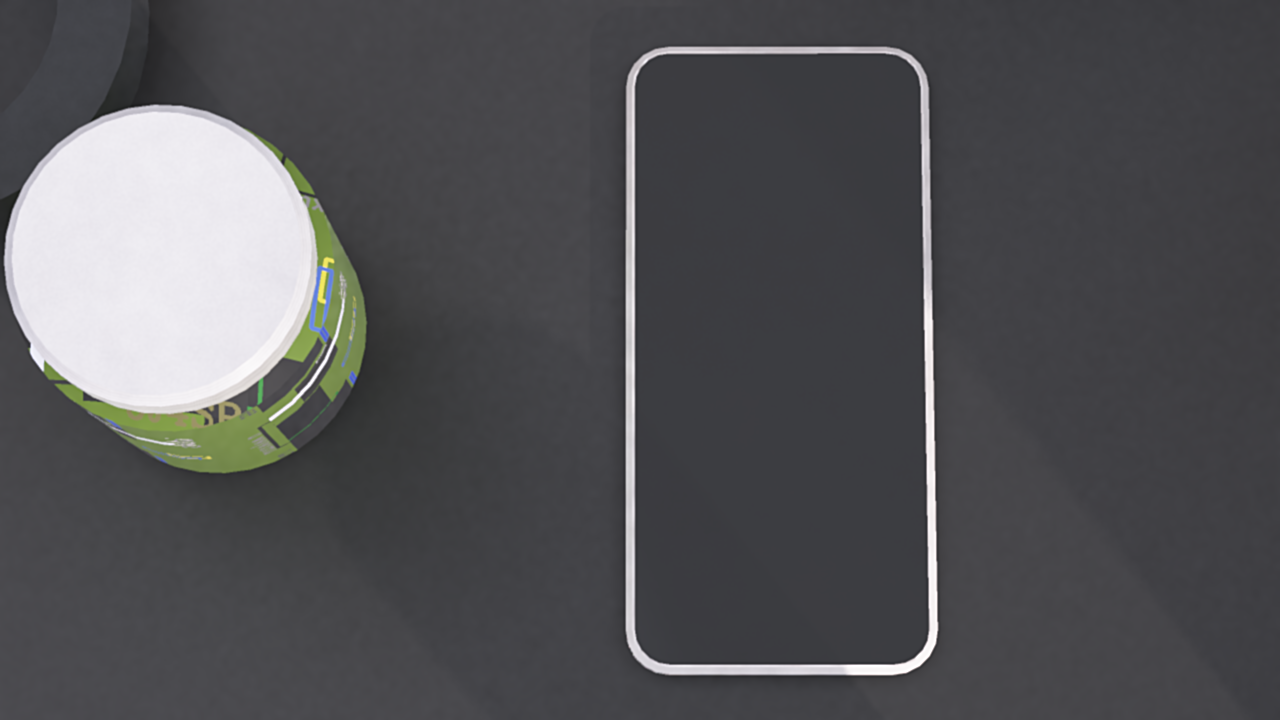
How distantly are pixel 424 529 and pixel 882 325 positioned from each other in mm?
120

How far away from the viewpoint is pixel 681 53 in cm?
69.9

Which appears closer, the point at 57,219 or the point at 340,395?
the point at 57,219

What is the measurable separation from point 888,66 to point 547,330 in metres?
0.104

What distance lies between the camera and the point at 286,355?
0.612m

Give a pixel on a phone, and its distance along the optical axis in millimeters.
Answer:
(779, 362), 687 millimeters

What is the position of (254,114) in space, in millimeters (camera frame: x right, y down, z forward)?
(-94, -60, 705)

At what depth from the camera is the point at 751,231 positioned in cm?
69.2

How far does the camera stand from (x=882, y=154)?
2.280ft

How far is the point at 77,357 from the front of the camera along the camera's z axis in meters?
0.595

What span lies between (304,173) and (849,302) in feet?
0.446

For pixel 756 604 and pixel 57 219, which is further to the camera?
pixel 756 604

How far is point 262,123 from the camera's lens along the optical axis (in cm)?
70.5

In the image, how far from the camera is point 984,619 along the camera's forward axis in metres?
0.685

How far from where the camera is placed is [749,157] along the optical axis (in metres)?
0.695

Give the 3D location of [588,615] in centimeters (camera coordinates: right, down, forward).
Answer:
(-1.2, 6.1, 68.6)

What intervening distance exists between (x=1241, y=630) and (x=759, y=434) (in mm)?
123
